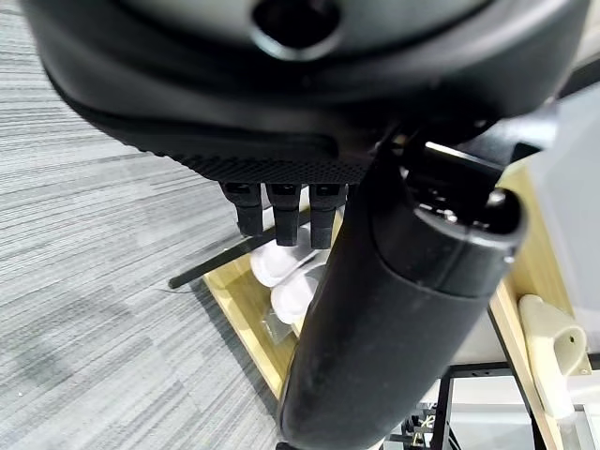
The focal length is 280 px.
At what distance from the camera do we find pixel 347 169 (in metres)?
0.07

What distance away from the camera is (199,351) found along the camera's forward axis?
2.341ft

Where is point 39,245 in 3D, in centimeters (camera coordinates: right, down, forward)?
(-51.0, 1.8, 52.6)

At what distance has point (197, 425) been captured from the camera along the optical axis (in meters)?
0.67

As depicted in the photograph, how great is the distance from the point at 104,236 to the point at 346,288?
71.1 centimetres

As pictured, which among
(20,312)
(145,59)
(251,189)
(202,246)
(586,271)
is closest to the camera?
(145,59)

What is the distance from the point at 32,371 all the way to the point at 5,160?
0.38 metres

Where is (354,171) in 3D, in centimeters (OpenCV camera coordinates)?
(1.0, -1.7, 7.6)

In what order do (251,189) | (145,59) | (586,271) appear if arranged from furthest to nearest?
(586,271), (251,189), (145,59)

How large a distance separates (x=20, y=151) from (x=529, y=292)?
1024 mm

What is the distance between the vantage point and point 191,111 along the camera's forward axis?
0.05m

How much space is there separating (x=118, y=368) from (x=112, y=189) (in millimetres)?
384

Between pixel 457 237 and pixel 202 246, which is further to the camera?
pixel 202 246

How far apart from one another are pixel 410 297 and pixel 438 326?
1.1 cm

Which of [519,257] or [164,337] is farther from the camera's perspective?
[164,337]

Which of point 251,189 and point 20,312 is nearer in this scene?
point 251,189

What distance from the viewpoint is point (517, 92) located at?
4.8cm

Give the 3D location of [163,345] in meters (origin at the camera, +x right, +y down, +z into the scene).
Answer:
(-0.346, 0.250, 0.652)

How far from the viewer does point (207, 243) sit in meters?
0.81

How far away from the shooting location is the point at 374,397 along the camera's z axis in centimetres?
7.7

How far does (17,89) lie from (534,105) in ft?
2.80

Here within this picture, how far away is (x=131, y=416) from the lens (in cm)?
56.9

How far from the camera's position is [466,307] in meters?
0.06
